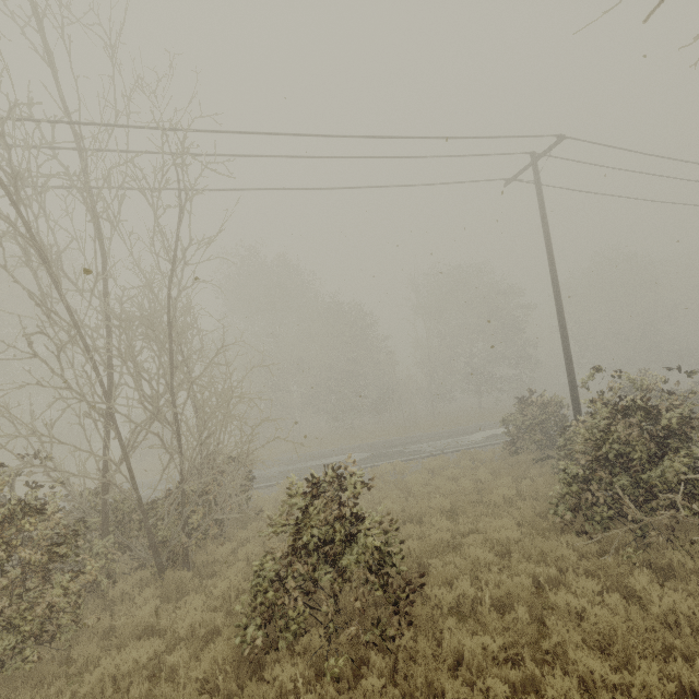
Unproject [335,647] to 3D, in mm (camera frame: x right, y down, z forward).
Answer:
(-210, 4577, 5375)

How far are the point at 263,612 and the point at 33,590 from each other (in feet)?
12.0

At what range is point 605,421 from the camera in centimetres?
773

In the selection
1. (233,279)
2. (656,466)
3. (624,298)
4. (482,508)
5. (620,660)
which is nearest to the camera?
(620,660)

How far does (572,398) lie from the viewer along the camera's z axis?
12594 millimetres

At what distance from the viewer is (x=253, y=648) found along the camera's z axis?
5531mm

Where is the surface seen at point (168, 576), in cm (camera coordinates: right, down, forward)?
(-405, 508, 784)

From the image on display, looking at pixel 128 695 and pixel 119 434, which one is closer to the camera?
pixel 128 695

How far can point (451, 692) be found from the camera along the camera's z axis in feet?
13.9

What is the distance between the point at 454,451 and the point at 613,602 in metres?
13.7

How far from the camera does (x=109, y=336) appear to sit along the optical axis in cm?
897

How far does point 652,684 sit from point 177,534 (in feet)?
30.0

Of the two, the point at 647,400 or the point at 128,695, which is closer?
the point at 128,695

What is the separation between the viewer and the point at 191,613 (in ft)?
20.8

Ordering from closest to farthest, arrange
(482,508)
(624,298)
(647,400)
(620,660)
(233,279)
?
(620,660) < (647,400) < (482,508) < (233,279) < (624,298)

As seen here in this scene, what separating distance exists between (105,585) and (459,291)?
3339cm

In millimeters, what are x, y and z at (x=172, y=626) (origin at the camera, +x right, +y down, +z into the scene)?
(-3243, 5059, 6387)

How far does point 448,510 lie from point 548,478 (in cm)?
357

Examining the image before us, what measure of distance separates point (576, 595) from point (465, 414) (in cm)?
3005

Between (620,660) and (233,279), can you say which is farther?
(233,279)

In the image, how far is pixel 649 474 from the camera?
690cm

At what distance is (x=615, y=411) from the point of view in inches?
309
